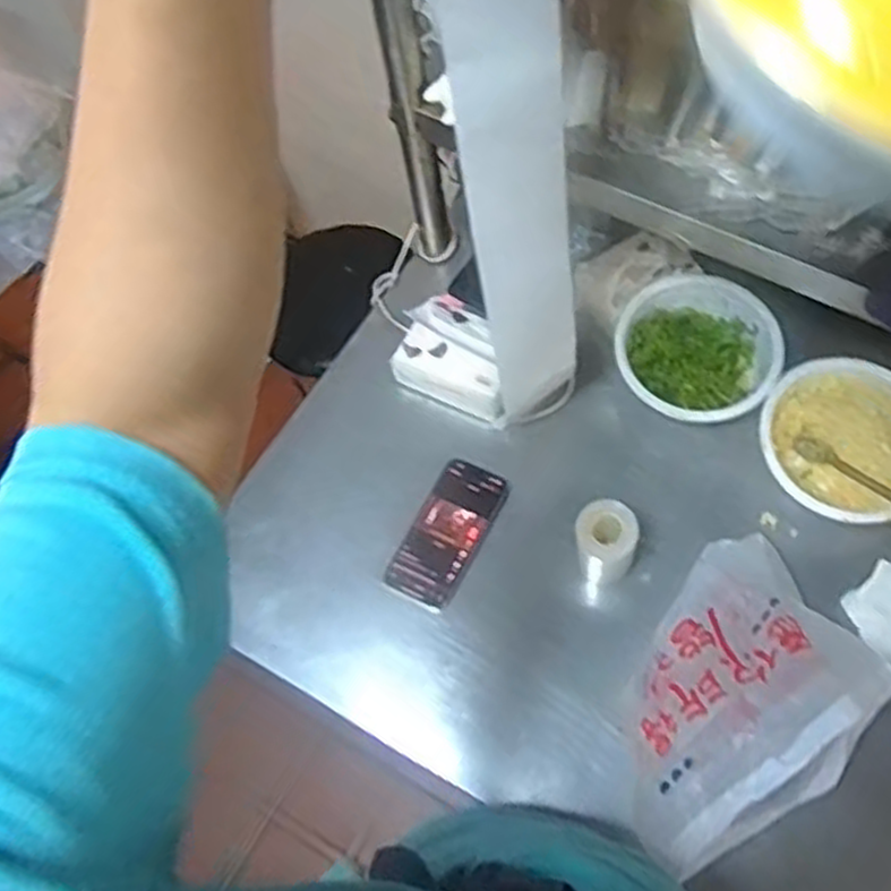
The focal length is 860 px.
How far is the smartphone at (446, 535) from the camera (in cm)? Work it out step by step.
Edge pixels: (485, 469), (410, 599)
Real span parallel to the image plane ≈ 14.8 cm
Apparent span = √((485 - 410)² + (599 - 469)²) = 150 px
Distance from the camera = focal length · real span / apparent span = 860 · 14.8 / 150 = 84.9 cm
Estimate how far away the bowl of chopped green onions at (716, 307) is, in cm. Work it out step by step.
Edge pixels: (613, 348), (784, 348)
Real span parallel to the image plane ≈ 18.2 cm
Apparent span = 784 - 613 = 171 px
Distance from the camera = focal length · real span / apparent span = 860 · 18.2 / 171 = 91.5 cm
